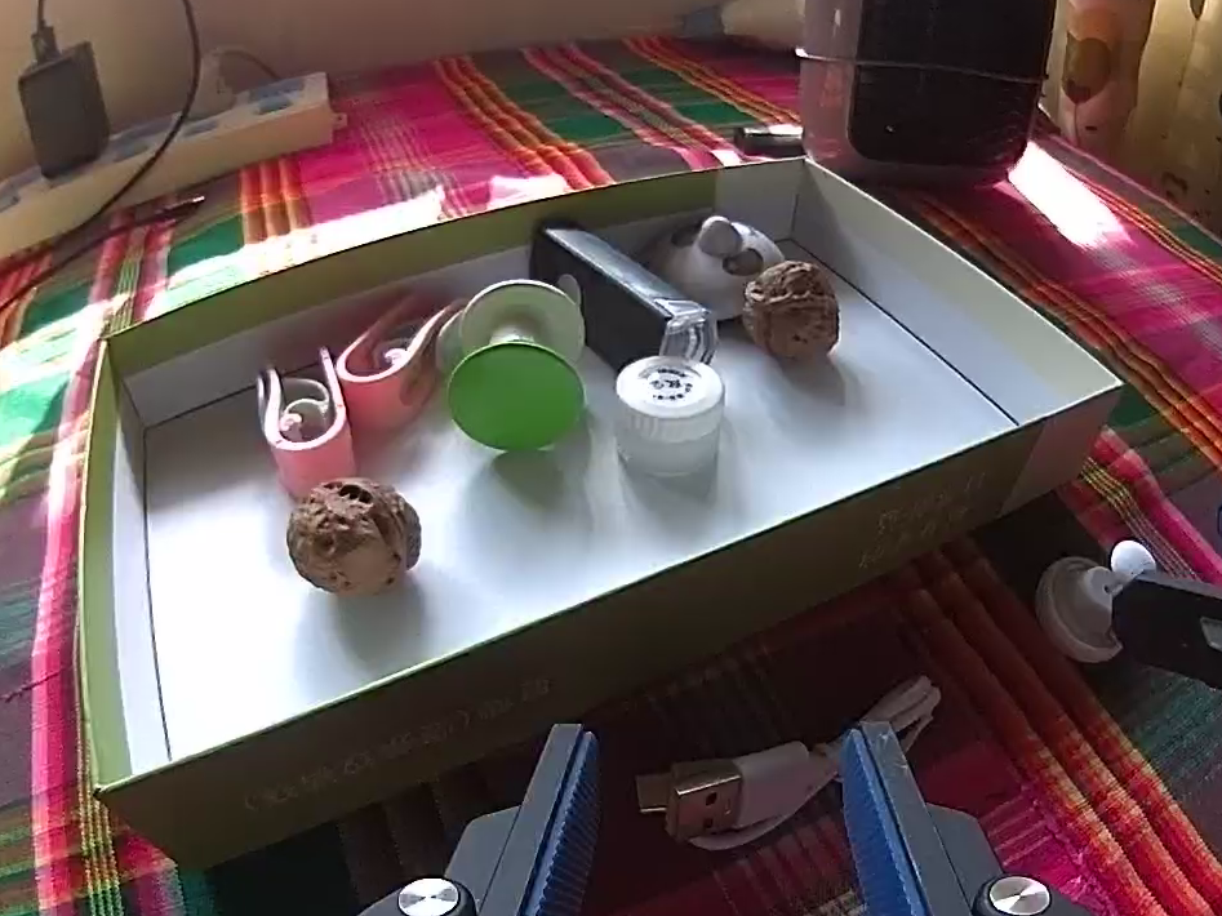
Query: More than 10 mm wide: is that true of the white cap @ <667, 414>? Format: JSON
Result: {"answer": true}
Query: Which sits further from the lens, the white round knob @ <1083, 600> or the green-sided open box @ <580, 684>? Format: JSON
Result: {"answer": "white round knob"}
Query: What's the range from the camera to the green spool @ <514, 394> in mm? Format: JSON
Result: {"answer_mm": 183}
